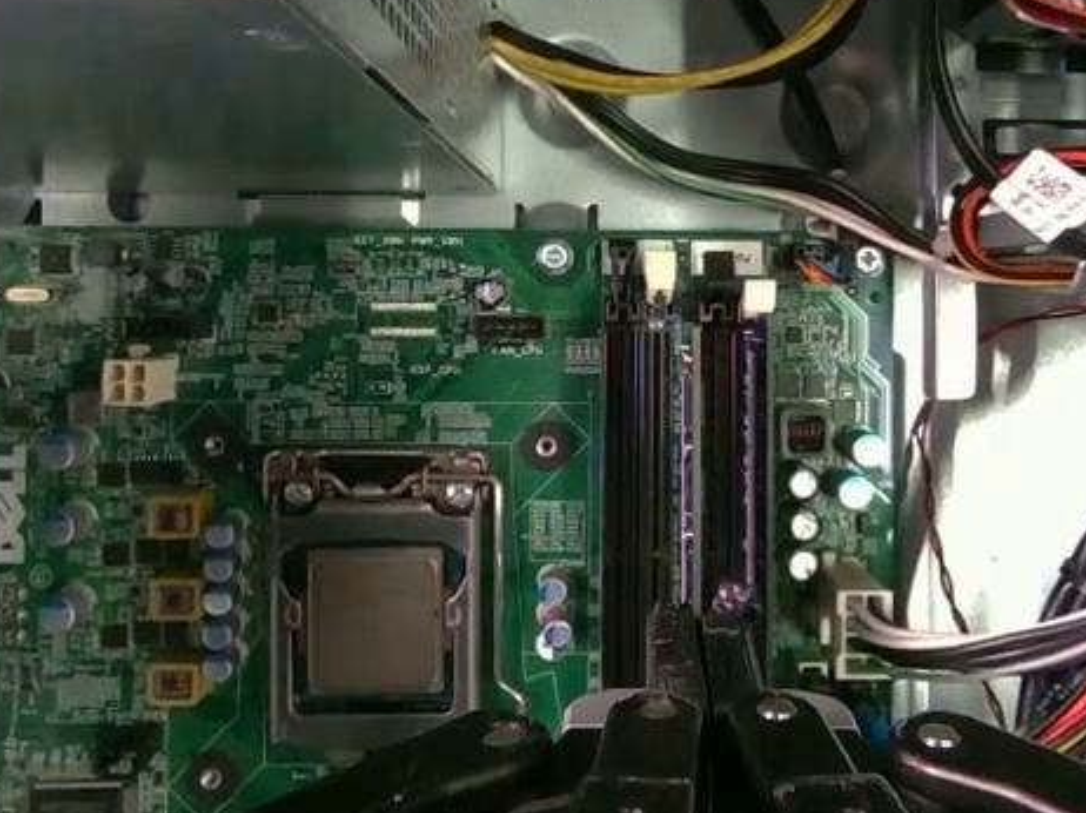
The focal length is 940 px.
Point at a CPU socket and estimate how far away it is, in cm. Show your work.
Pixel: (374, 569)
Edges: (271, 600), (480, 600)
Size in pixels = 480 − 271 = 209 px
Physical size ≈ 4.6 cm
Distance = focal length × physical size ÷ size in pixels = 940 × 4.6 ÷ 209 = 20.7 cm
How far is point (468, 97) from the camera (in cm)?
17.1
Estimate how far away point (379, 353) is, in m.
0.212
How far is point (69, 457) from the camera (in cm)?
20.2
